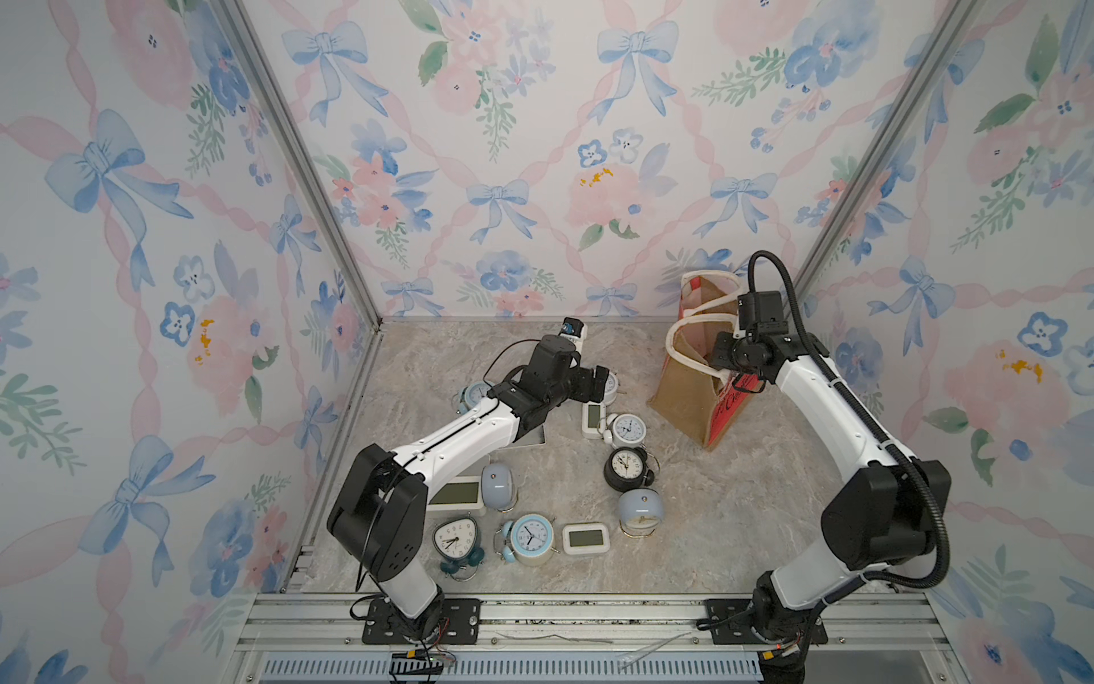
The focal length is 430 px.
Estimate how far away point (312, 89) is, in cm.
81.3
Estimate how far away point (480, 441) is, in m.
0.549
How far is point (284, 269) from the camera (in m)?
0.875
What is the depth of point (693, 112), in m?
0.848
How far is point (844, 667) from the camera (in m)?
0.727
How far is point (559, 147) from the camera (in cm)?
90.7
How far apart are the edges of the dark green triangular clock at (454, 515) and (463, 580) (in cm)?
12.0
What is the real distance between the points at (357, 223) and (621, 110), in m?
0.658
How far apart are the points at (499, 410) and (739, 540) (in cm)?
59.0
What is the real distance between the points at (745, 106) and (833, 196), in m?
0.325
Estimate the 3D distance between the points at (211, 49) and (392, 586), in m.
0.878
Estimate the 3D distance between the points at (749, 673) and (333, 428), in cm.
101.0
